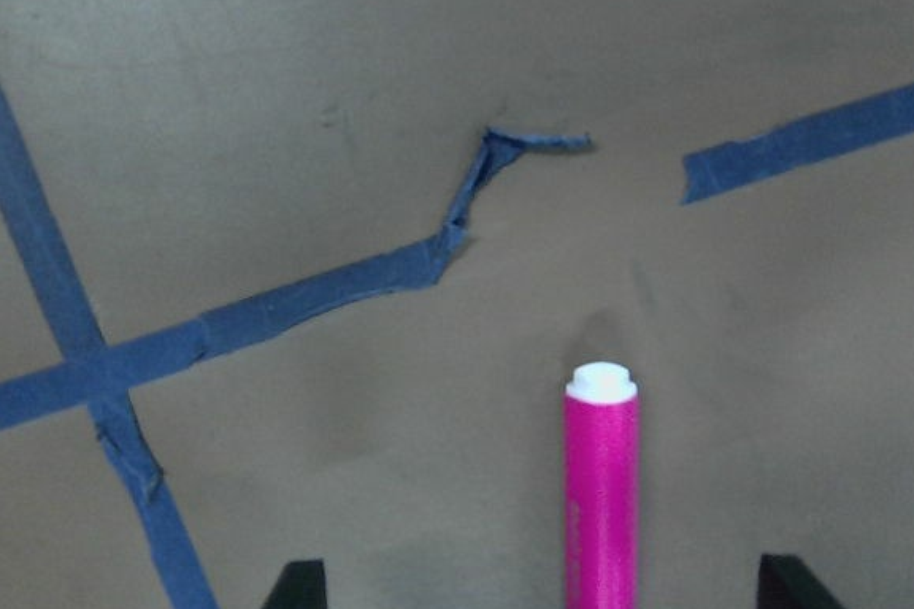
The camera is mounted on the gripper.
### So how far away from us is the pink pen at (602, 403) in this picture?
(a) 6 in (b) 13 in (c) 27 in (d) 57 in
(a) 6 in

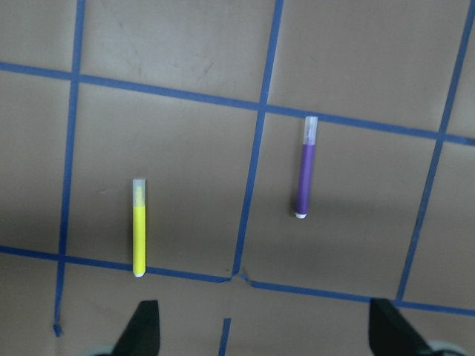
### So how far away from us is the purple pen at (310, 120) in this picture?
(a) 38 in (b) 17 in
(b) 17 in

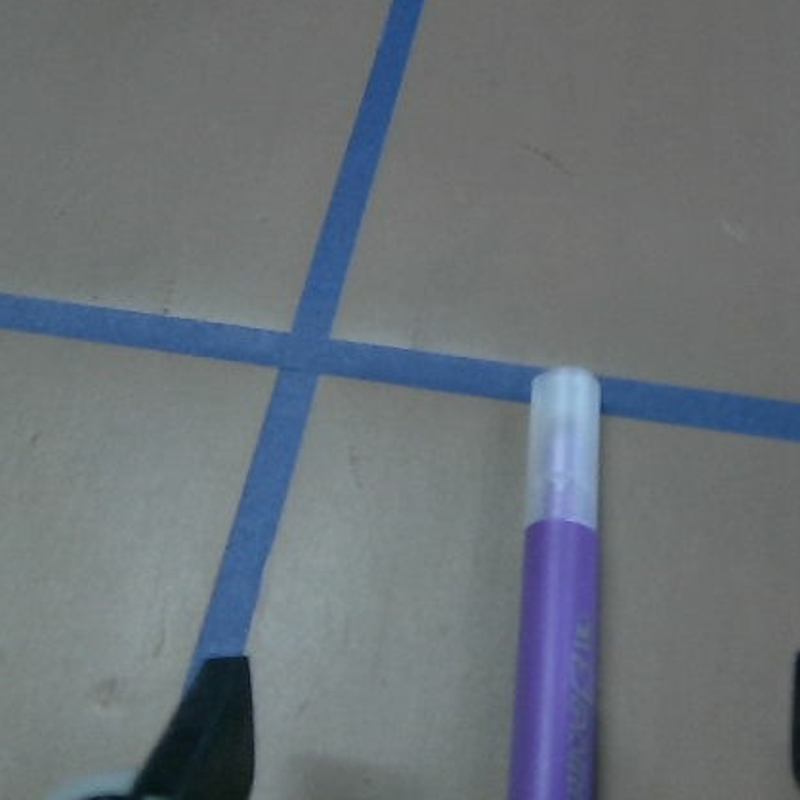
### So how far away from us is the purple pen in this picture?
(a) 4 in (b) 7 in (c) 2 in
(b) 7 in

